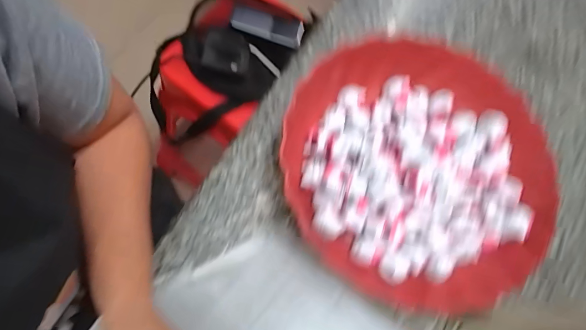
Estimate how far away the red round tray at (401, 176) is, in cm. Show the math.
Opposite edges: (282, 173), (557, 173)
Physical size ≈ 24.2 cm
Size in pixels = 557 - 282 = 275 px
Focal length ≈ 350 px
Distance from the camera = focal length · physical size / size in pixels = 350 · 24.2 / 275 = 30.8 cm
